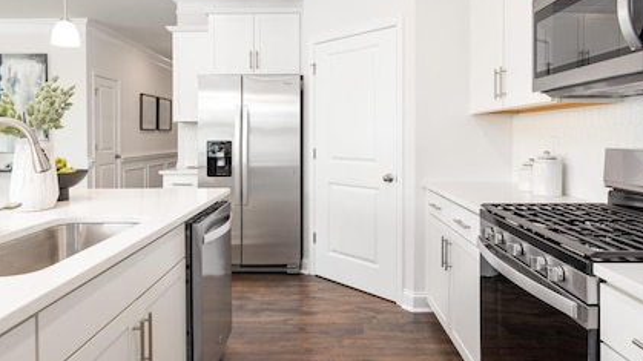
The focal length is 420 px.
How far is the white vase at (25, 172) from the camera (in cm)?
177.1
